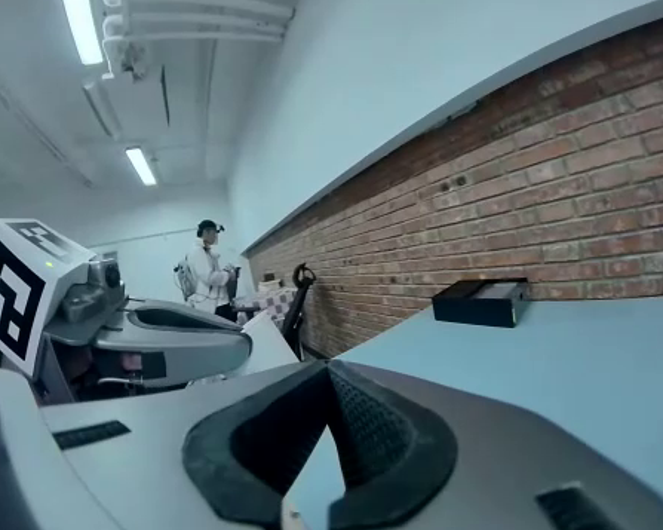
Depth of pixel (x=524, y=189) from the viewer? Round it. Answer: 0.5m
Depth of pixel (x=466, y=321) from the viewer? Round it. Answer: 0.6m
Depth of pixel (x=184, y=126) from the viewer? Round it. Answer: 2.5m
